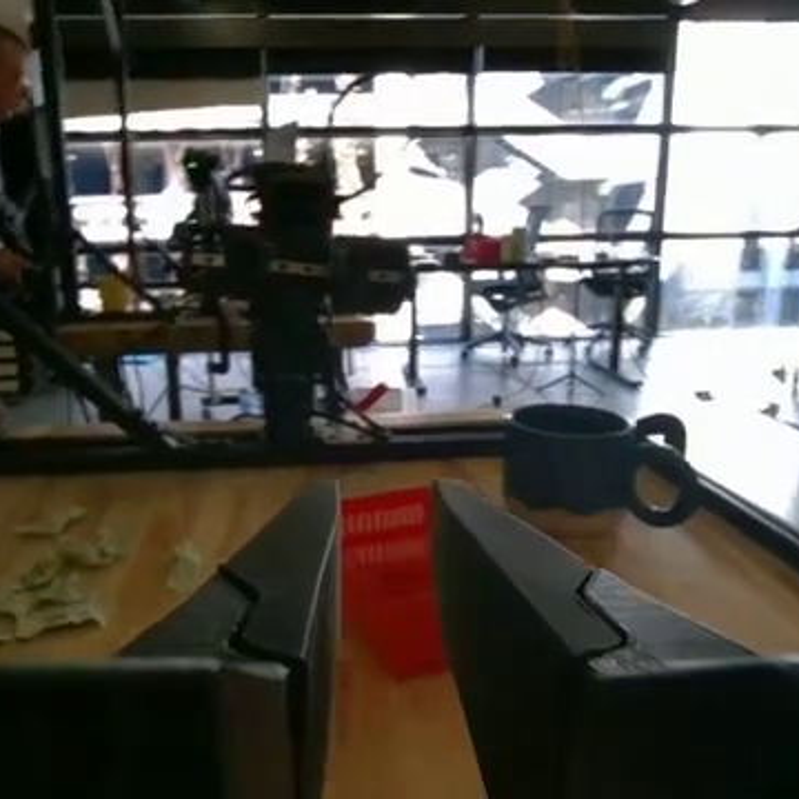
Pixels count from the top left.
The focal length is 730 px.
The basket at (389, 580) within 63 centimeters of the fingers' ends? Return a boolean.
true

